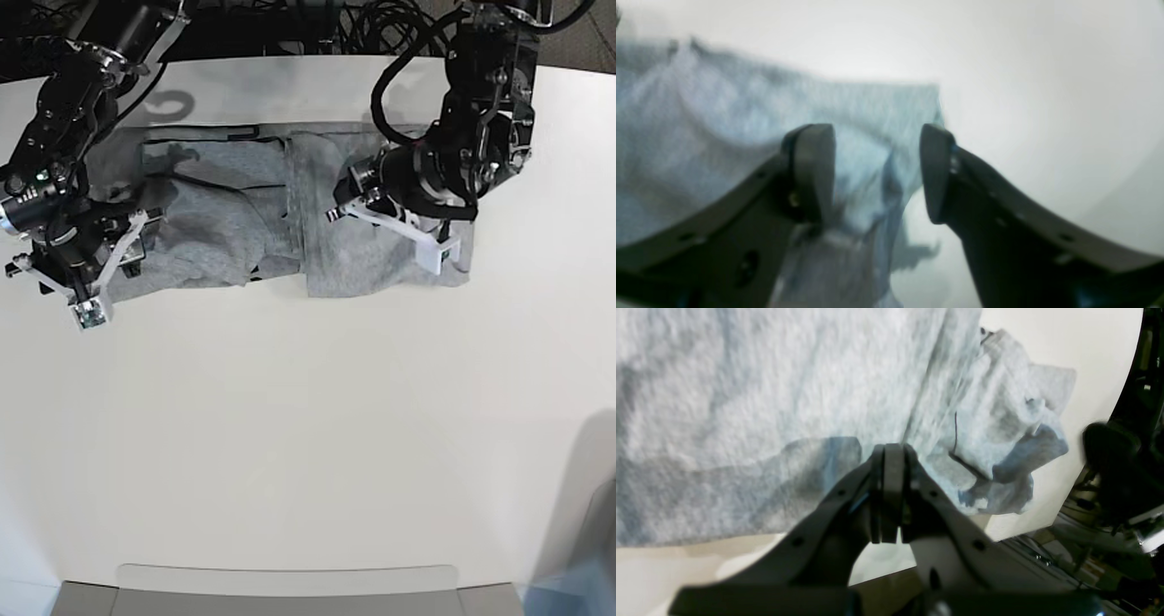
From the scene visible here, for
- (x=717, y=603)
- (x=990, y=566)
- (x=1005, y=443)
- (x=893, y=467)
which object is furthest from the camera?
(x=1005, y=443)

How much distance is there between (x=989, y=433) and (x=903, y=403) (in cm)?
10.8

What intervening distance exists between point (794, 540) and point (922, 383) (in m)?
0.12

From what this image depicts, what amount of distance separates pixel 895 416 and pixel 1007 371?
0.10 m

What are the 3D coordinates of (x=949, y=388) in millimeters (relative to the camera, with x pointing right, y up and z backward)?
(35, 48, -147)

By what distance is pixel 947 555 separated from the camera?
0.229ft

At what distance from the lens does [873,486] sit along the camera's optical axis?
0.309ft

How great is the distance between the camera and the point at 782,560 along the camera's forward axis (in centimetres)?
5.8

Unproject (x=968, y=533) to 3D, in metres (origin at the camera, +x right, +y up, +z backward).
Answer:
(0.022, -0.021, -0.069)

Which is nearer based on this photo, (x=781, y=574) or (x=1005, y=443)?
(x=781, y=574)

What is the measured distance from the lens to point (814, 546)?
63mm

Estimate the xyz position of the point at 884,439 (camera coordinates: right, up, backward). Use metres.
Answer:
(-0.006, 0.016, -0.146)

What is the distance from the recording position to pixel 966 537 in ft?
0.22

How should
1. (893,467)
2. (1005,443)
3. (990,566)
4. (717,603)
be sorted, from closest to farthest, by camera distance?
(717,603), (990,566), (893,467), (1005,443)

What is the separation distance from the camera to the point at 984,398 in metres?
0.18

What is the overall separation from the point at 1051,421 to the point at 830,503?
0.23 meters

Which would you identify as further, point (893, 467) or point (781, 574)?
point (893, 467)

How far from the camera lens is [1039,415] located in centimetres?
21.6

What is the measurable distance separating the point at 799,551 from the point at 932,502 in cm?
4.5

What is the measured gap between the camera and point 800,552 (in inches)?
2.40

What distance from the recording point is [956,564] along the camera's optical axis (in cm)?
6.4

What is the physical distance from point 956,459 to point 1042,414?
9.3 cm
